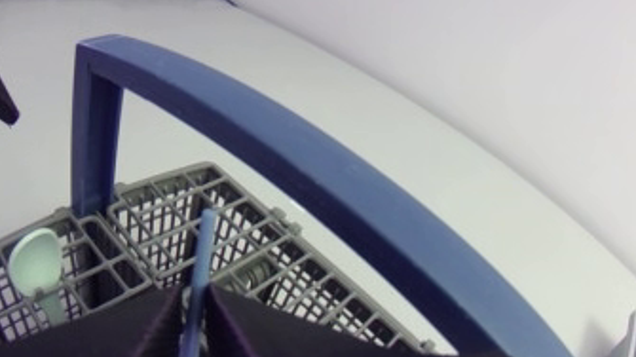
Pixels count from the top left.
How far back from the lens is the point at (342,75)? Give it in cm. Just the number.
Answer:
70.8
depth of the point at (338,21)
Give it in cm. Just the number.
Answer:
75.3
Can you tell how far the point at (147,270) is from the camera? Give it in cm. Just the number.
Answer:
16.5
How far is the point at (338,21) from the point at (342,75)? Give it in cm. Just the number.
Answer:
12.0
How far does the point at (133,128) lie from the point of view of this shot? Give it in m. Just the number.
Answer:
0.431
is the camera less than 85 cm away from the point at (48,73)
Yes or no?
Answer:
Yes
